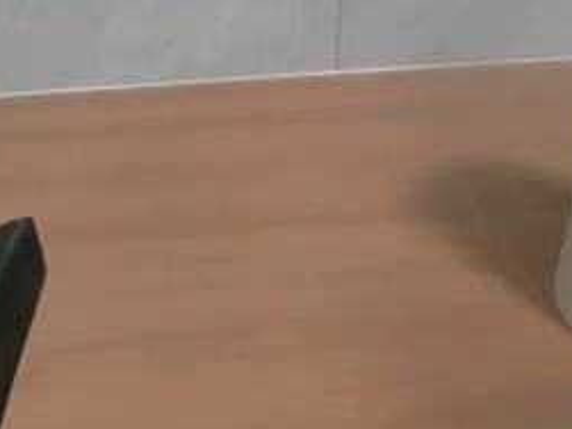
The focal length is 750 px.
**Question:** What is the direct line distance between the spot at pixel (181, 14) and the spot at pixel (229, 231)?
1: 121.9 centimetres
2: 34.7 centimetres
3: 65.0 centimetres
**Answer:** 2

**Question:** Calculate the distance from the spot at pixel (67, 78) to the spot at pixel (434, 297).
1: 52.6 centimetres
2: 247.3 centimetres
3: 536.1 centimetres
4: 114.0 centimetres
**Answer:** 1

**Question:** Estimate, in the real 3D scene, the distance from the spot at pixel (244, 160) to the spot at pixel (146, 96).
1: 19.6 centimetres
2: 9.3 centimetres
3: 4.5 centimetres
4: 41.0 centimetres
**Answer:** 1

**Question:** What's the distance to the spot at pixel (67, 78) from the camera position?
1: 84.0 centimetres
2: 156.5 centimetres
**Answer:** 1

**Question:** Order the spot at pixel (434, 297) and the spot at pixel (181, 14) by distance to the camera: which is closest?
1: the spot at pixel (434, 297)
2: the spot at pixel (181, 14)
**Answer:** 1

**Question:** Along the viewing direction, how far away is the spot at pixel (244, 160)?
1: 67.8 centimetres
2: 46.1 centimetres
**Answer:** 1

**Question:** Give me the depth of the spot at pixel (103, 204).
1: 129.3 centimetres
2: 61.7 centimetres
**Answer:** 2

